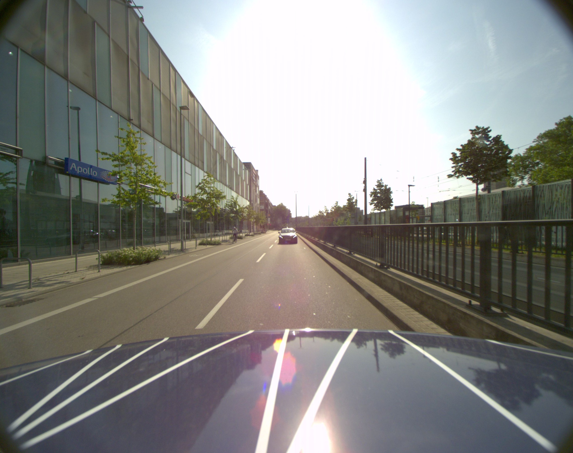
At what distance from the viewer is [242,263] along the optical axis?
975 cm

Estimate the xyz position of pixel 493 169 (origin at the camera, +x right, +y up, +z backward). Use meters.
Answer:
(9.48, 2.72, -9.27)

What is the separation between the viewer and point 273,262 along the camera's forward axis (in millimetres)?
9509

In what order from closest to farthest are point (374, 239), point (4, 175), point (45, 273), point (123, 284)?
point (374, 239), point (123, 284), point (45, 273), point (4, 175)

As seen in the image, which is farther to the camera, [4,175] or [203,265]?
[4,175]

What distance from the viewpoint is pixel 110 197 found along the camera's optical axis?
29.5 feet

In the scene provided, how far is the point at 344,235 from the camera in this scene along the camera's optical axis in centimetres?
791

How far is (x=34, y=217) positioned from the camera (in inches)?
989

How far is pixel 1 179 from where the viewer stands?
411 inches

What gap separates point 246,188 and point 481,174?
4888 centimetres

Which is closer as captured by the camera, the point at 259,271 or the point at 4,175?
the point at 259,271

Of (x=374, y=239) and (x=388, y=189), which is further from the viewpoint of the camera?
(x=388, y=189)

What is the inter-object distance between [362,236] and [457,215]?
1062 cm

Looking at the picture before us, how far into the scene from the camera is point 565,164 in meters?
29.8

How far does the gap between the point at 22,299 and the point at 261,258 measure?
783 cm

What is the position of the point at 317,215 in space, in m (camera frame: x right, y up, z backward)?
(10.08, 4.41, -68.87)

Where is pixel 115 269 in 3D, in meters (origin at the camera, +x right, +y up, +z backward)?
(-7.38, -1.77, -8.64)

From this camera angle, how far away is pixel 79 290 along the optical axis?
6022mm

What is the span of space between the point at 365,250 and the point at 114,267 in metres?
10.5

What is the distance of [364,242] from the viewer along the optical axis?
5728mm

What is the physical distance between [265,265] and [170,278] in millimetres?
3673

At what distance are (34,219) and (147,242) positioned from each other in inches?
734

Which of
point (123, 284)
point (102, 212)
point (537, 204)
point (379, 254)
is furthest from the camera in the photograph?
point (102, 212)
